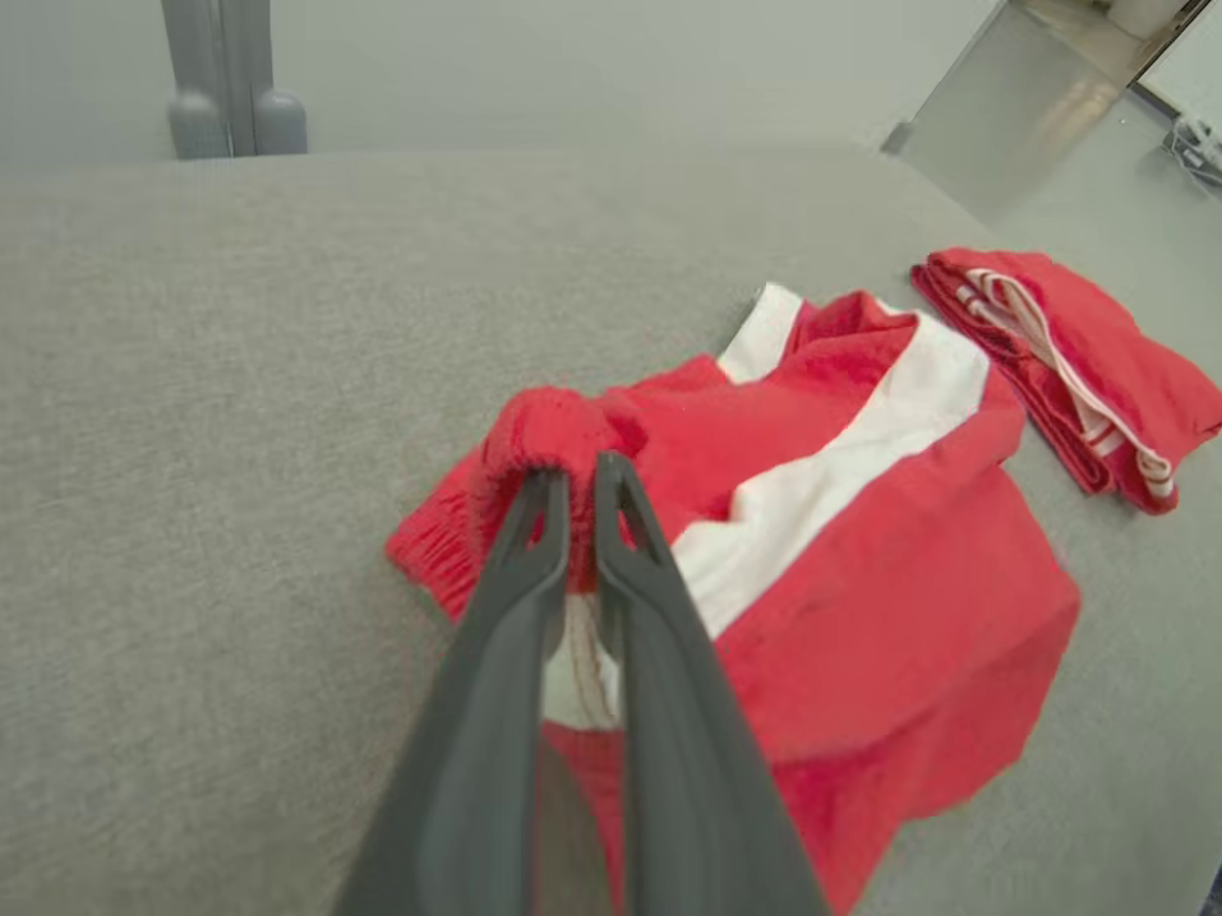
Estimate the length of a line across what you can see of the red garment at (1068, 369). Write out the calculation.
Real span ~ 18.7 cm
Edge pixels: (930, 256), (1180, 461)
Span in the image = sqrt((1180 - 930)**2 + (461 - 256)**2) = 323 px
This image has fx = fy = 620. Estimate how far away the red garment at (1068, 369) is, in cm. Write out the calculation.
Depth = focal length * real span / span in the image = 620 * 18.7 / 323 = 35.9 cm
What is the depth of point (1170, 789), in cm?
24.7
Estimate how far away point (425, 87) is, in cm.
59.0
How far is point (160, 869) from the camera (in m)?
0.134
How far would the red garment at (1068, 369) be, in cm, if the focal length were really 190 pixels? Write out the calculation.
Depth = focal length * real span / span in the image = 190 * 18.7 / 323 = 11.0 cm
